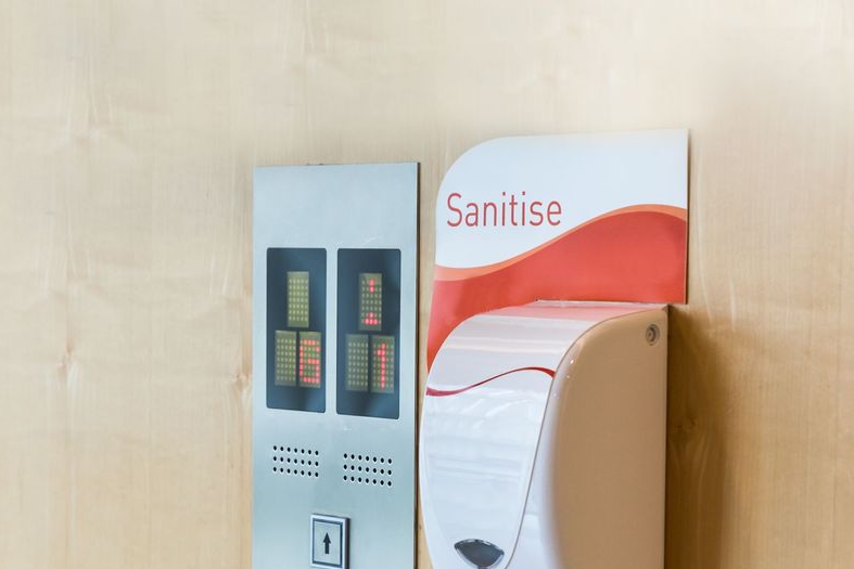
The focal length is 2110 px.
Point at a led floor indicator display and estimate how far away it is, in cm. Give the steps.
Pixel: (369, 332)
Edge pixels: (369, 249), (369, 415)
Span in the image = 415 - 249 = 166 px
Physical span ≈ 10.8 cm
Distance = focal length × physical span / span in the image = 2110 × 10.8 / 166 = 137.3 cm
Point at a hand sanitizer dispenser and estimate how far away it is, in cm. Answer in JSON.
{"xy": [547, 489], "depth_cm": 120.3}
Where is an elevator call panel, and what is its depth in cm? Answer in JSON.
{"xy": [336, 469], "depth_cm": 140.9}
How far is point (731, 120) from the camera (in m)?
1.24
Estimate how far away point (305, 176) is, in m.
1.40
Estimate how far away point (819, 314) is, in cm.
122.4
